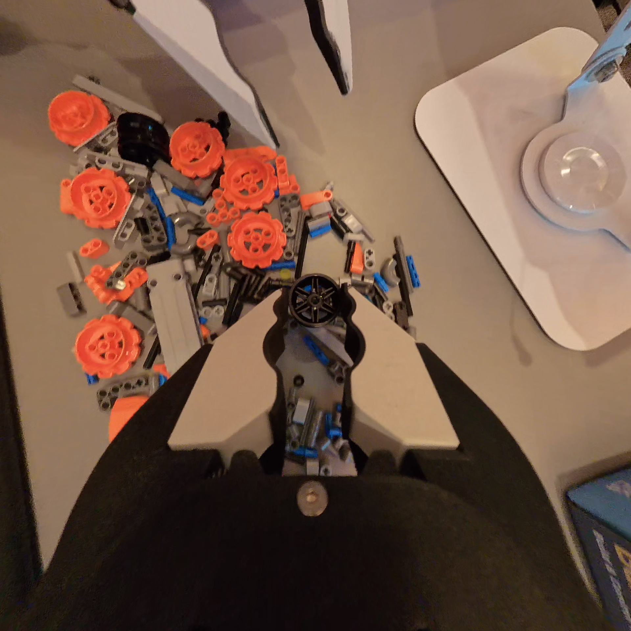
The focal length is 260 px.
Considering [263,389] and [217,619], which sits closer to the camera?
[217,619]

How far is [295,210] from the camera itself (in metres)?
0.20

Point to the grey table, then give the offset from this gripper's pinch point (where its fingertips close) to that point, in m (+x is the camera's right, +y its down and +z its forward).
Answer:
(358, 136), offset (0.033, -0.123, 0.052)

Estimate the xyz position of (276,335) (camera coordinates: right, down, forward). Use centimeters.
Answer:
(-1.5, 0.8, 10.1)

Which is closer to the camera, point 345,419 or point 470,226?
point 345,419

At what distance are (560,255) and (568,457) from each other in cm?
14.3

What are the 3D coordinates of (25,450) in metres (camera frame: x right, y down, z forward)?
(-0.189, 0.088, 0.173)

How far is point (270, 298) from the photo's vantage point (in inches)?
4.65

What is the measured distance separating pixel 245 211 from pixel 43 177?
0.15m

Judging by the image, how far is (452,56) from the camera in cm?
21.3

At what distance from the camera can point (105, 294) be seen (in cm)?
17.2

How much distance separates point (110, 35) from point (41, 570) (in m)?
0.38

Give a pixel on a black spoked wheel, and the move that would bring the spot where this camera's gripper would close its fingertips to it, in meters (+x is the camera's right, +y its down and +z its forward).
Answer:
(313,300), offset (-0.002, 0.006, 0.001)

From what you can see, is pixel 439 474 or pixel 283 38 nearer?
pixel 439 474

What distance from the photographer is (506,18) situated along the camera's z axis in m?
0.22

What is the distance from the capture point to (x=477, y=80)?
207 millimetres

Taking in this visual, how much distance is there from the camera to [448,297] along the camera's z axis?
193 mm

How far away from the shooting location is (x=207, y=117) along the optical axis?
0.663 feet

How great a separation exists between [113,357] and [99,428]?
49 mm
